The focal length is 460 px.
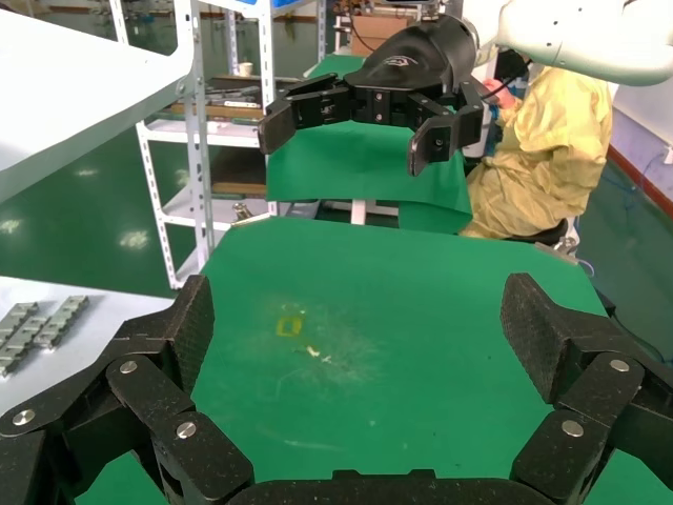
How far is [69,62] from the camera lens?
56.9 centimetres

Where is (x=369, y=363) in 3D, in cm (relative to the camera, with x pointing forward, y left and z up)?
(54.2, -3.9, -13.2)

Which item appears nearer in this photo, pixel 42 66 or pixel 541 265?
pixel 42 66

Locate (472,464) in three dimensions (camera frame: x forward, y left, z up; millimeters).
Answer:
(438, -130, -203)

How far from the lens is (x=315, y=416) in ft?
1.547

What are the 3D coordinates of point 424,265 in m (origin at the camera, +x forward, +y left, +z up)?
(0.750, -0.143, -0.022)

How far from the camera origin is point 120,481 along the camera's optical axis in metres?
0.395

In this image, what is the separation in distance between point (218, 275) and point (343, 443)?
1.095 feet

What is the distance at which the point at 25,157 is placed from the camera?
13.83 inches

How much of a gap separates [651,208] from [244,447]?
3705mm

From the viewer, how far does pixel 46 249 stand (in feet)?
7.154

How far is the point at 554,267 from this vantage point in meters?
0.792

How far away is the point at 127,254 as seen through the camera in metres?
2.195

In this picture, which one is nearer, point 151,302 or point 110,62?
point 110,62

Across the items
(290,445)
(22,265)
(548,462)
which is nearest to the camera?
(548,462)

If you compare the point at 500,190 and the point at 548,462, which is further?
the point at 500,190

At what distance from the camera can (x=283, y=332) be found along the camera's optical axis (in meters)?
0.580

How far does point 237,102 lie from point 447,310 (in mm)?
1407

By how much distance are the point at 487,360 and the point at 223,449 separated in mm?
531

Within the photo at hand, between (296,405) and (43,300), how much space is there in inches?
20.59

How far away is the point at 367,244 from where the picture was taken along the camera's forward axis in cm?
79.7

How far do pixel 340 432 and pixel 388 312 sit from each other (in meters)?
0.209

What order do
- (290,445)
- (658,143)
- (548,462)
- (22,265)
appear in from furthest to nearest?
1. (658,143)
2. (22,265)
3. (290,445)
4. (548,462)
